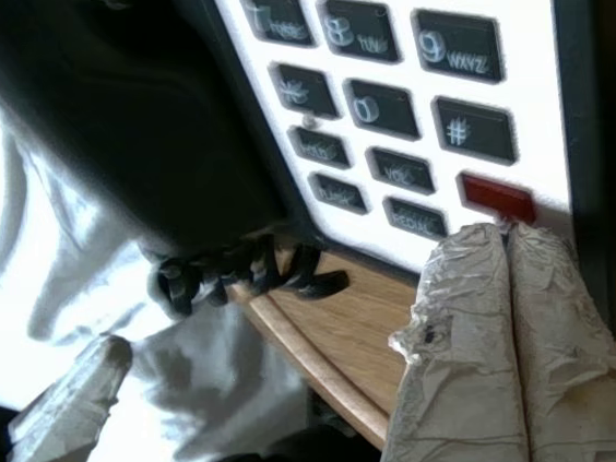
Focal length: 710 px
**How far from the camera would you say the red key at pixel (x=496, y=198) is? Give it in centimeters.**
12.8

**From where this photo was taken, how far away is the surface at (x=62, y=282)? Give it in centimeters.**
60.1

**the depth at the surface at (x=505, y=446)? Give it in centimeters.**
7.4

**What distance separates the surface at (x=9, y=273) from the camera? Give it in centimeters.**
59.4

**Which of these is closer to the viewer: the surface at (x=593, y=101) or the surface at (x=224, y=461)?**
surface at (x=593, y=101)

**the camera and the surface at (x=8, y=200) less than 30 centimeters apart? Write 1 for yes and 0 for no.**
0

**Quick one: depth of the surface at (x=272, y=61)? Give it in centimeters.**
14.7

